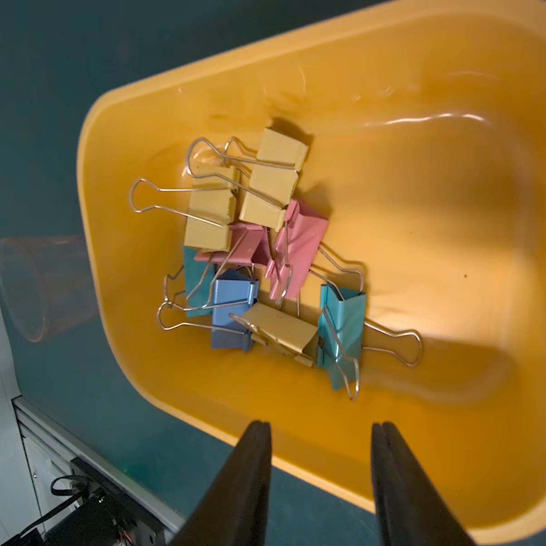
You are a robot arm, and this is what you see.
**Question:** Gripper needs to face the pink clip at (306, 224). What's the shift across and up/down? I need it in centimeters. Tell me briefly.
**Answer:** 0.5 cm left and 3.2 cm up, roughly.

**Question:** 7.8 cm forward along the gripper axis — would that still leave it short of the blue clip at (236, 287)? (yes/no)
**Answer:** yes

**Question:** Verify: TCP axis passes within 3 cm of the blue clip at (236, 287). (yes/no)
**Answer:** no

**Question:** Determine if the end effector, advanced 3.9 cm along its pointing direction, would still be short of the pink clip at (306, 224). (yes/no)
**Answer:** yes

